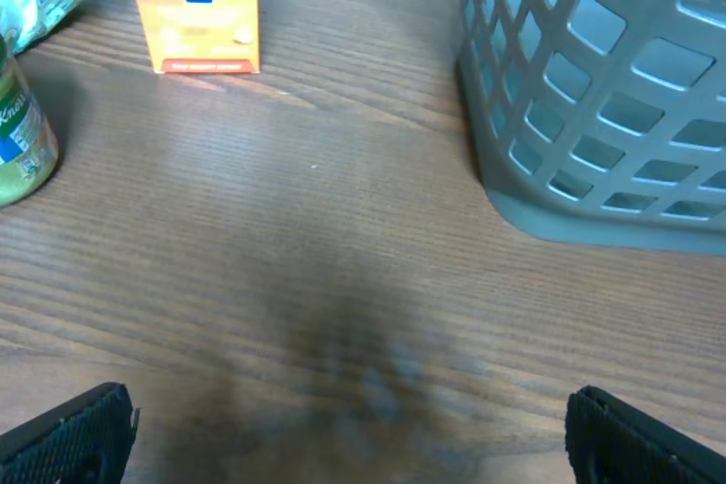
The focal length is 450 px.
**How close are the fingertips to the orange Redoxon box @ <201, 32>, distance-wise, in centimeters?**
The orange Redoxon box @ <201, 32> lies roughly 25.6 cm from the fingertips.

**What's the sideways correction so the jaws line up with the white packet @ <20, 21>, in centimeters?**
Taken left-right from the claw, the white packet @ <20, 21> is located 20.2 cm to the left.

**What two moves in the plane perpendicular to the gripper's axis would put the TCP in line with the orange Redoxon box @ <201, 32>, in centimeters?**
The sideways and vertical offset from the gripper's axis to the orange Redoxon box @ <201, 32> is 8.9 cm to the left and 7.1 cm up.

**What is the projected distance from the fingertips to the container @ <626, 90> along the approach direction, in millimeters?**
Along the gripper's pointing direction, the container @ <626, 90> lies ahead of the fingertips by 112 mm.

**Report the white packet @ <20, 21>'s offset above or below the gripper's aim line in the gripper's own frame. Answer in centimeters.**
The TCP, moving up or down in gripper coordinates to center on the white packet @ <20, 21>, needs to go 7.8 cm up.

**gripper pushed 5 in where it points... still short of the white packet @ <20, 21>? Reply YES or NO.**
YES.

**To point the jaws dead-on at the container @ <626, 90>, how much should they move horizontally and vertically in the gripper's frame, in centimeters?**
The alignment correction needed for the container @ <626, 90> in the gripper's frame is 10.8 cm to the right and 5.2 cm up.

